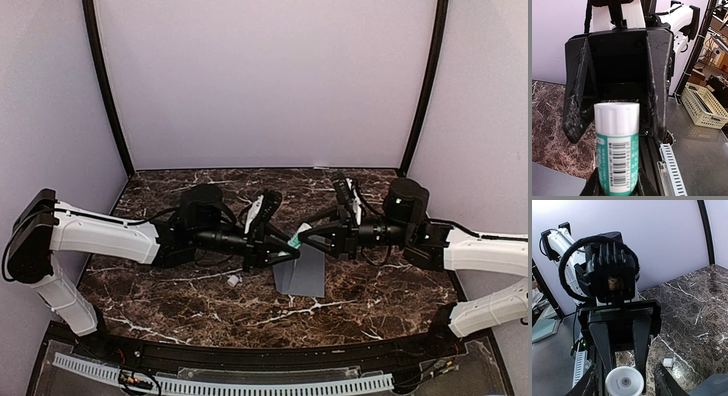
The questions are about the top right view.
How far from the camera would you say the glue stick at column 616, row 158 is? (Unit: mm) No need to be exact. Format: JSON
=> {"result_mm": 63}
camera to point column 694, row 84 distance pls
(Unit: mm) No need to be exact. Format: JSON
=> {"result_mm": 779}
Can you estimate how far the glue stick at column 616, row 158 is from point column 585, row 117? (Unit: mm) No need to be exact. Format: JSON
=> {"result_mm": 39}
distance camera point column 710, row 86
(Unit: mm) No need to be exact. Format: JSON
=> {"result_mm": 3255}
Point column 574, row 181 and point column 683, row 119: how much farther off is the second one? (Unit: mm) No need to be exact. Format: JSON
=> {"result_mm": 345}
